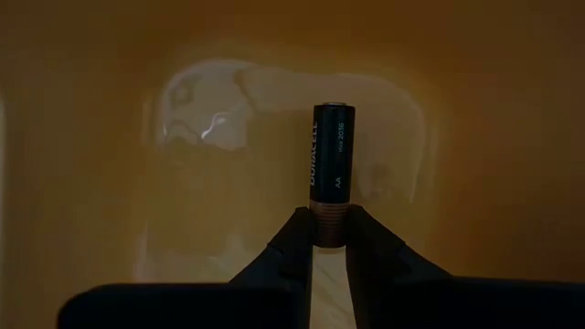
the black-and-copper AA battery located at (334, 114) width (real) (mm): 13
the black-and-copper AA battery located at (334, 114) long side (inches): 1.8
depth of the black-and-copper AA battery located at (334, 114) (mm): 95
